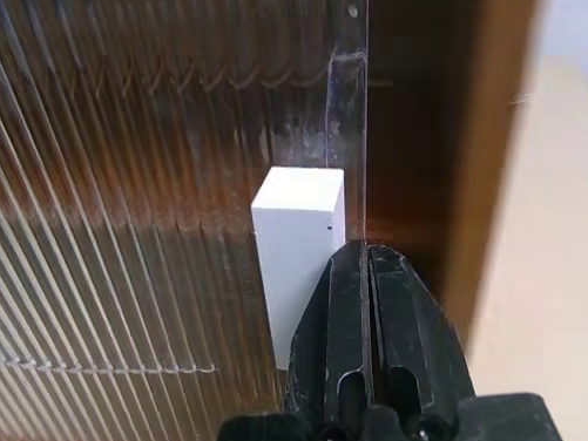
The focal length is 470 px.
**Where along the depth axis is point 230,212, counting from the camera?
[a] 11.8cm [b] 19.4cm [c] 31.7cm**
a

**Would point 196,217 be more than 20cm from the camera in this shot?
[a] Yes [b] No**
b

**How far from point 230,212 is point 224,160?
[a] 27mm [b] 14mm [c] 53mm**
b

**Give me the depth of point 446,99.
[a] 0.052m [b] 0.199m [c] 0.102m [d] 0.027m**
c

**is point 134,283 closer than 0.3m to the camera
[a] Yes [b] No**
a

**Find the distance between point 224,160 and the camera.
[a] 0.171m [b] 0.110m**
b

